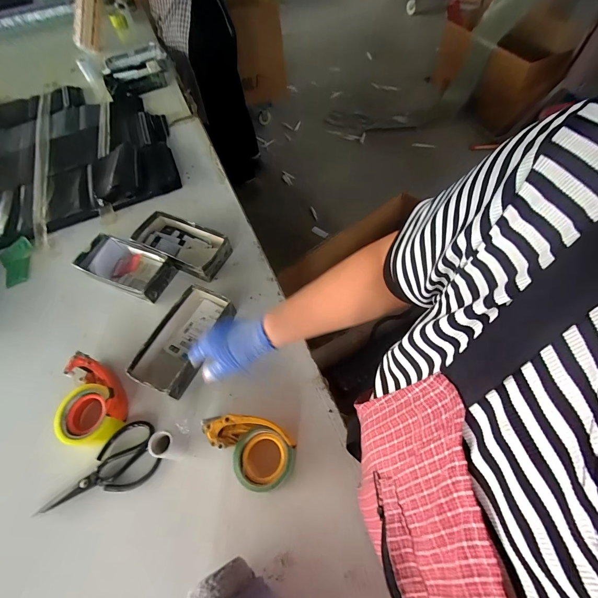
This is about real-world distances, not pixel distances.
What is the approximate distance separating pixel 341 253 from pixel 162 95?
0.964 metres

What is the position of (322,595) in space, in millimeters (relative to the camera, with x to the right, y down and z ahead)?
(33, 422, 441)

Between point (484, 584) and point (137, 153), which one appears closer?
point (484, 584)

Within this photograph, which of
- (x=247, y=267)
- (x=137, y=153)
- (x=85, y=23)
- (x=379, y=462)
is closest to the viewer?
(x=379, y=462)

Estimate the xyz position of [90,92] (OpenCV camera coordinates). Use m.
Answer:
(-0.934, -0.925, 1.390)

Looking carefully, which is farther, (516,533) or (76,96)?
(76,96)

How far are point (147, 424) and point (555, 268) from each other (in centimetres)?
63.8

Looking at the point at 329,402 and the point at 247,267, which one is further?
the point at 247,267

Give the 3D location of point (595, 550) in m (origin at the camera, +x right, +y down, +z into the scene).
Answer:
(0.133, 0.113, 0.139)

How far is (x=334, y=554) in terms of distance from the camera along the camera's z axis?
0.466 metres

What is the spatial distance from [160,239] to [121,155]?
395mm

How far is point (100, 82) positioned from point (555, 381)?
184.5cm

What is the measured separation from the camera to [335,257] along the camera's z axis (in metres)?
1.174

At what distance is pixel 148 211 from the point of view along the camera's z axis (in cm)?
86.3

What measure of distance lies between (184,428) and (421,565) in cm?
40.8

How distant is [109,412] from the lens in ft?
1.781

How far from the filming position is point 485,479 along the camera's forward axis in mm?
190

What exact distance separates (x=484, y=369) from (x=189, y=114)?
52.72 inches

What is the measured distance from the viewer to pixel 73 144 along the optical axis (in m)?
1.034

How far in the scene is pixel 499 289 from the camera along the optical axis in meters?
0.189

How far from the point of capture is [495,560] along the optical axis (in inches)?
7.00

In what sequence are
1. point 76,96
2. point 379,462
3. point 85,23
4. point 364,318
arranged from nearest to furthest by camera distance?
point 379,462, point 364,318, point 76,96, point 85,23

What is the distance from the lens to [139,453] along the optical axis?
1.837 ft
